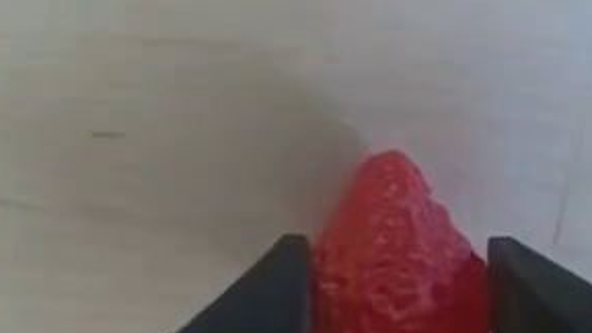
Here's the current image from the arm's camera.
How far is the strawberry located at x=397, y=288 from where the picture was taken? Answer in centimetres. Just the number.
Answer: 9.7
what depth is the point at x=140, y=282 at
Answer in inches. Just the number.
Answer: 4.7
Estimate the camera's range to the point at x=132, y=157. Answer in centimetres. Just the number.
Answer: 11.2
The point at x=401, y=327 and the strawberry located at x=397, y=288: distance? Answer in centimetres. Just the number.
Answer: 0.6
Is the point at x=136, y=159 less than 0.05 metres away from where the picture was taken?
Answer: no
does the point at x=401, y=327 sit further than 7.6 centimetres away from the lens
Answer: yes
